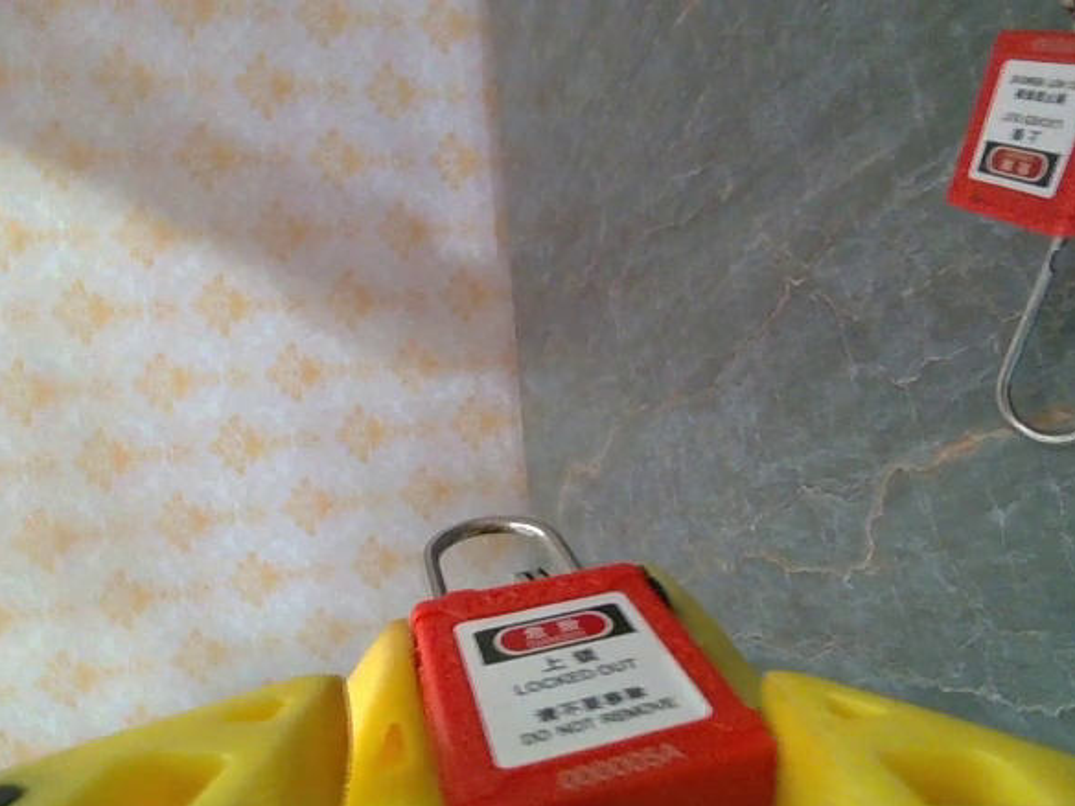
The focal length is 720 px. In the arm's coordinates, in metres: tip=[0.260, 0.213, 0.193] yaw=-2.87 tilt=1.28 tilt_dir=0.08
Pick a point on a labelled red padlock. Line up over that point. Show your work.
Labelled red padlock: at (1046, 148)
Spot straight below the gripper: (551, 706)
Error right in the picture ~ -0.071 m, after correcting for the viewing angle (in raw pixels, the point is right of the landing spot)
Error up in the picture ~ 0.081 m
Picture right, in the arm's axes = (cos(yaw), sin(yaw)) = (cos(-2.87), sin(-2.87)) = (-0.963, -0.268)
Picture up, in the arm's axes = (-sin(yaw), cos(yaw)) = (0.268, -0.963)
Move = error right * picture right + error up * picture up = -0.071 * (-0.963, -0.268) + 0.081 * (0.268, -0.963) = (0.090, -0.059) m
Goal = tip + move = (0.260, 0.213) + (0.090, -0.059) = (0.350, 0.154) m
Length of the move = sqrt(0.090**2 + (-0.059)**2) = 0.108 m
Lined up already (within 0.02 m)? 0.108 >= 0.02, so no
